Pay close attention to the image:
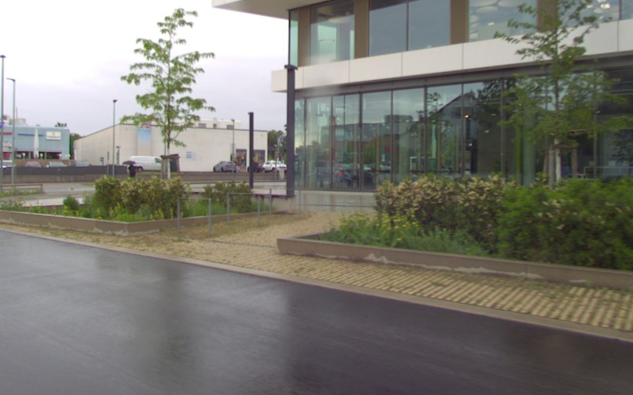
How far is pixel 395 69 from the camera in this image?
23.7 meters

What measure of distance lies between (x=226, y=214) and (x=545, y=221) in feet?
30.0

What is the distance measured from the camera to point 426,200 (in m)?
11.0

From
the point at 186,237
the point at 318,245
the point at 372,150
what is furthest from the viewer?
the point at 372,150

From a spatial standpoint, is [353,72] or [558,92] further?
[353,72]

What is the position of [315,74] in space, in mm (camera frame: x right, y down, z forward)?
(-63, -5940, 26187)

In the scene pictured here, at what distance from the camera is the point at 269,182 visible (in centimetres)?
6000

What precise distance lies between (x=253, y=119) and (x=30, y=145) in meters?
49.6

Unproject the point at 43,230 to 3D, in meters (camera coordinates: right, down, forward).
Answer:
(-6.74, 0.80, 12.74)

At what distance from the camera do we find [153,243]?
10.3m

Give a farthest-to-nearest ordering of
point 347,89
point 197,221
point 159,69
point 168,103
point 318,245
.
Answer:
point 347,89
point 168,103
point 159,69
point 197,221
point 318,245

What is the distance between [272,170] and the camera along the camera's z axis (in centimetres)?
6479

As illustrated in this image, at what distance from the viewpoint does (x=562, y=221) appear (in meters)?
7.09

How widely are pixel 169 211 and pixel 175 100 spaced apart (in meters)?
4.99

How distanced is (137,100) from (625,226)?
14.6 meters

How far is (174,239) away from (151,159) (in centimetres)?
5316

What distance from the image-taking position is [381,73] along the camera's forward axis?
24.1 meters

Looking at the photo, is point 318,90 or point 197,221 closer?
point 197,221

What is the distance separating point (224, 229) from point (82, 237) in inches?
123

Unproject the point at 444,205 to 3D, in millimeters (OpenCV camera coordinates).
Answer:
(2527, 135, 10871)

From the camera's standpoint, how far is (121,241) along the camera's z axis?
35.5ft

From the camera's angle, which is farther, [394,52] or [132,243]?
[394,52]

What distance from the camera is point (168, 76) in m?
16.5
